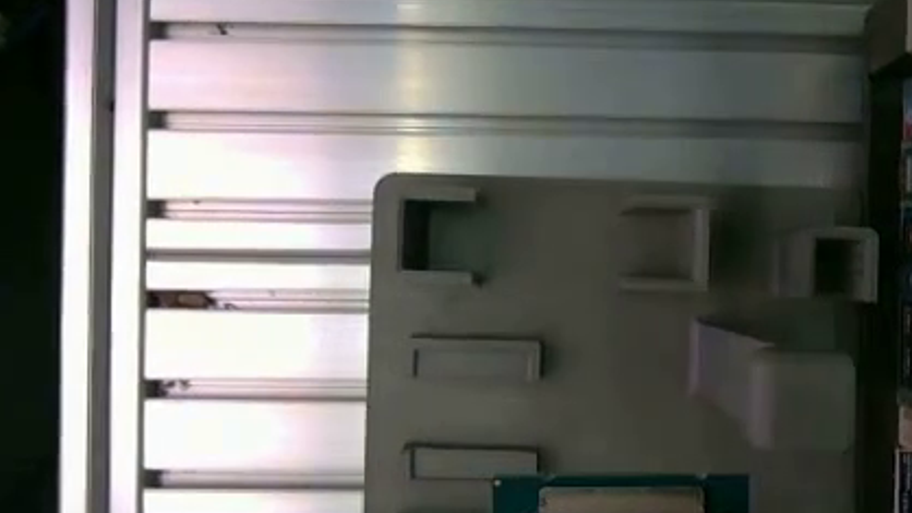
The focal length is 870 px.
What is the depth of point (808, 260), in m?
0.347
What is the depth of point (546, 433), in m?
0.378
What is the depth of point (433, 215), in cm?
37.8
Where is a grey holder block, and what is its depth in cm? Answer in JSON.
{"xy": [825, 260], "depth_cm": 37.4}
